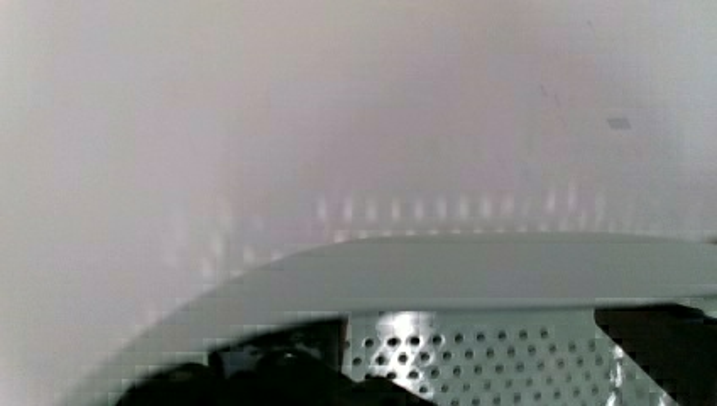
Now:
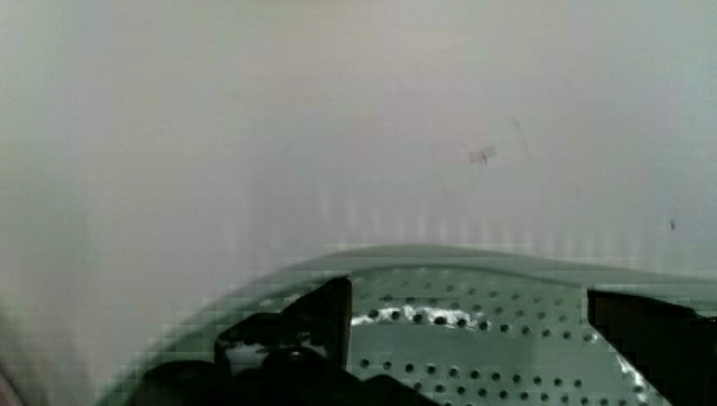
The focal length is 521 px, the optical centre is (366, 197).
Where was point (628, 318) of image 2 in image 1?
on the gripper
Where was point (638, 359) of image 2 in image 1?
on the gripper
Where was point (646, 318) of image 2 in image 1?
on the gripper
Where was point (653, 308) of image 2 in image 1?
on the gripper
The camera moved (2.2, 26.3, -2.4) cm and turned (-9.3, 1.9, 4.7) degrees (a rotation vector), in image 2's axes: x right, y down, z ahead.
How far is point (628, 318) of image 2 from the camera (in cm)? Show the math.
Match in image 1: it moves with the camera, so can't triangulate
Estimated depth ≈ 15.2 cm
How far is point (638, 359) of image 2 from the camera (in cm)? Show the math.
Match in image 1: it moves with the camera, so can't triangulate
Estimated depth ≈ 14.4 cm
